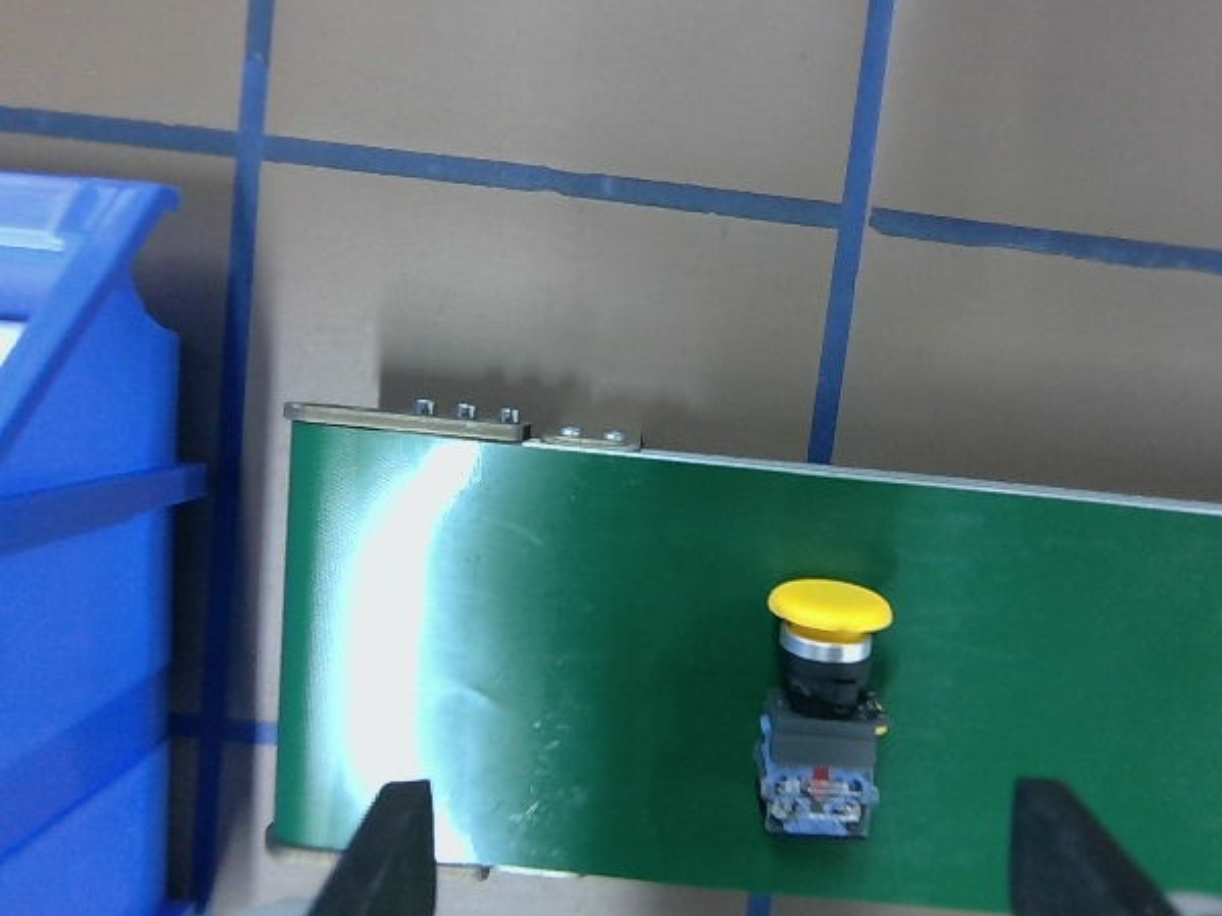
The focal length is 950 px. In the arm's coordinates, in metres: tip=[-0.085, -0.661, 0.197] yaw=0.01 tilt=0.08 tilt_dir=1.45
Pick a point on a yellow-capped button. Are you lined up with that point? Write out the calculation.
Yellow-capped button: at (827, 608)
Where the gripper would land: (694, 610)
Error right in the picture ≈ 0.043 m
Error up in the picture ≈ 0.002 m
Picture right, in the arm's axes = (cos(yaw), sin(yaw)) = (cos(0.01), sin(0.01)) = (1.000, 0.010)
Picture up, in the arm's axes = (-sin(yaw), cos(yaw)) = (-0.010, 1.000)
Move = error right × picture right + error up × picture up = 0.043 × (1.000, 0.010) + 0.002 × (-0.010, 1.000) = (0.043, 0.002) m
New position = tip + move = (-0.085, -0.661) + (0.043, 0.002) = (-0.042, -0.659) m
Length of the move = √(0.043² + 0.002²) = 0.043 m
Lined up (within 0.02 m)? 0.043 ≥ 0.02, so no
